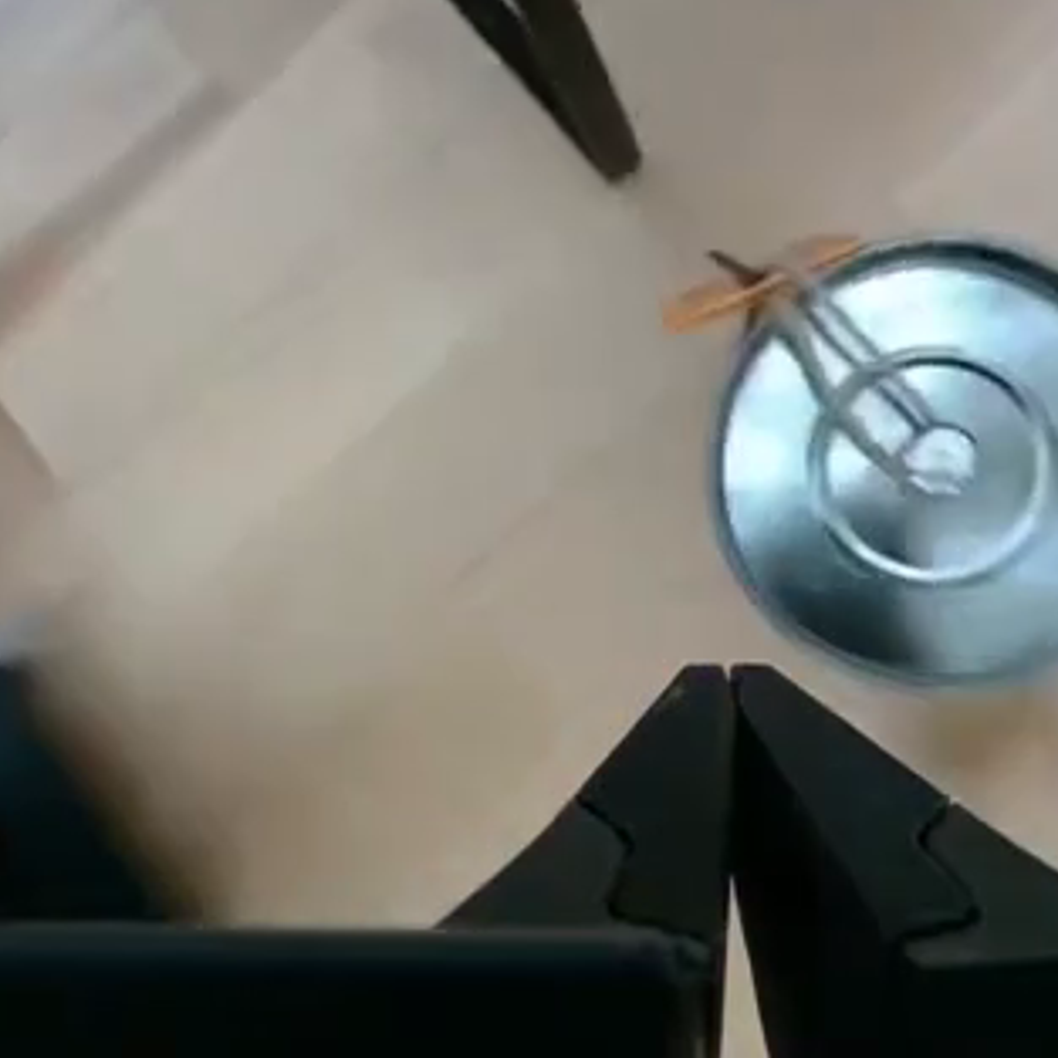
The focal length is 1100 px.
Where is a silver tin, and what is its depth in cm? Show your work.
Position in the image: (951, 576)
Edges: (872, 667), (1023, 254)
Apparent size = sqrt((1023 - 872)^2 + (667 - 254)^2) = 440 px
True size: about 7.5 cm
Depth = focal length * true size / apparent size = 1100 * 7.5 / 440 = 18.8 cm
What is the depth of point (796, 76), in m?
0.28
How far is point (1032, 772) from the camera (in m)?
0.26
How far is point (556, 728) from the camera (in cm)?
28.6
